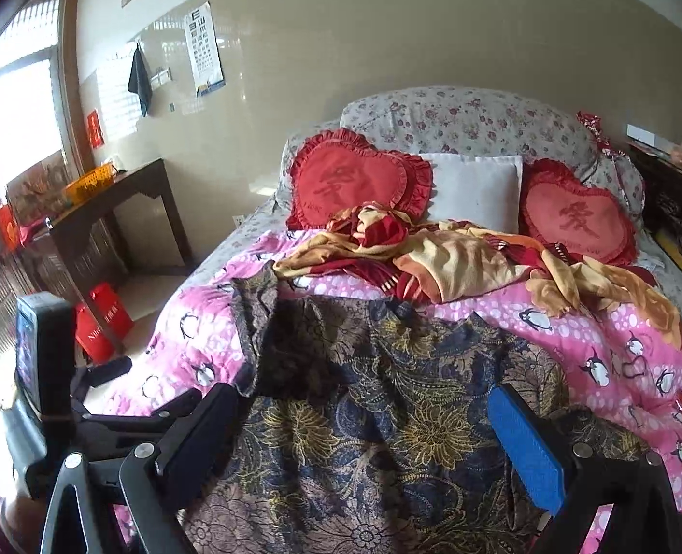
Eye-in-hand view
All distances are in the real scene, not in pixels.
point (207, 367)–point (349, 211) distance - 46.7 cm
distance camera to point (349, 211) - 70.0 cm
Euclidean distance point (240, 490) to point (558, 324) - 47.5 cm
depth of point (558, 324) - 34.3 cm
